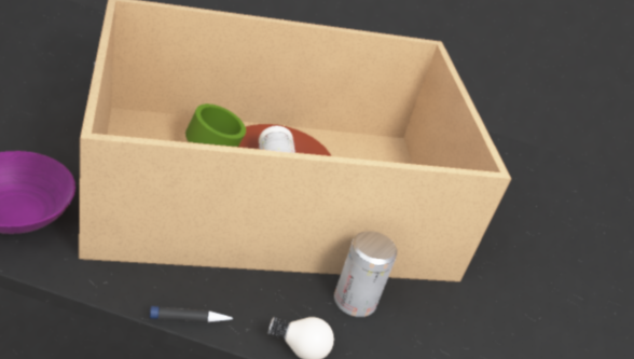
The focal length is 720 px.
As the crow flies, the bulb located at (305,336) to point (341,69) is 57.4 cm.
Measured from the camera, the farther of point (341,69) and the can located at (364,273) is point (341,69).
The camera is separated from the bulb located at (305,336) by 96.3 cm.
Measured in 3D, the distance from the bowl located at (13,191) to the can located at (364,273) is 56.1 cm.
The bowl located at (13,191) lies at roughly 111.9 cm from the camera.
